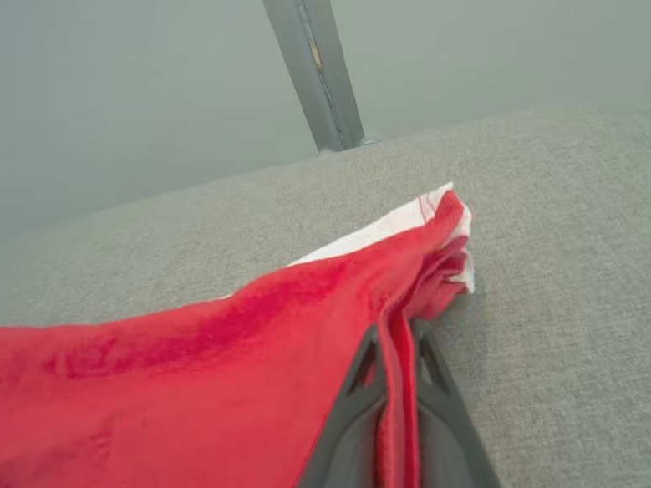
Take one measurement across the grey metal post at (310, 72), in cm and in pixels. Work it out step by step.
Real size: about 7.3 cm
Endpoints: (291, 79), (344, 61)
Apparent size = sqrt((344 - 291)^2 + (79 - 61)^2) = 56 px
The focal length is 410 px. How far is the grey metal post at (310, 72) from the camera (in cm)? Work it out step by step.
Depth = focal length * real size / apparent size = 410 * 7.3 / 56 = 53.4 cm
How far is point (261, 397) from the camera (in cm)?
13.9
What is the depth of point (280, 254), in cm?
22.7
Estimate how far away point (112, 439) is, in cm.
13.8
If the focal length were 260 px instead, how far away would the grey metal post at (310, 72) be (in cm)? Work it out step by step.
Depth = focal length * real size / apparent size = 260 * 7.3 / 56 = 33.9 cm
